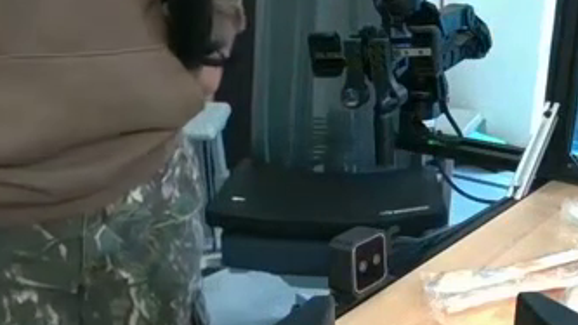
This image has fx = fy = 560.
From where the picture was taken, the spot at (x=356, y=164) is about one hundred sixty-one centimetres away.
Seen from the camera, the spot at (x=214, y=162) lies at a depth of one hundred forty-five centimetres.
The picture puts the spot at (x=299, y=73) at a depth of one hundred sixty-one centimetres.
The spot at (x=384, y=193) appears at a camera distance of one hundred forty-three centimetres.
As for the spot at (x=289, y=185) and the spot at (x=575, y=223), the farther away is the spot at (x=289, y=185).
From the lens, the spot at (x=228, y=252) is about one hundred thirty-five centimetres away.
